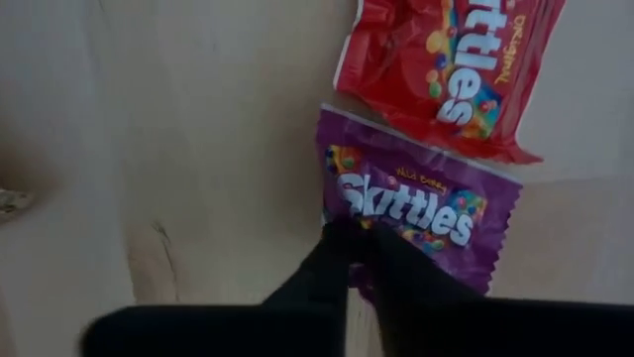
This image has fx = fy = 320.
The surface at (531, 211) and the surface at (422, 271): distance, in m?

Around 0.080m.

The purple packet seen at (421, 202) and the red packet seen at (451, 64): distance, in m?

Around 0.043m.

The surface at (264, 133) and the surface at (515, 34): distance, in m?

Around 0.081m.

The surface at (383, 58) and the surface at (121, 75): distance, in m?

Around 0.078m.

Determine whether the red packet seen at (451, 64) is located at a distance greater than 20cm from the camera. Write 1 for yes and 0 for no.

0

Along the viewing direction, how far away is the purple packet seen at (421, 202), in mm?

Roughly 104mm.

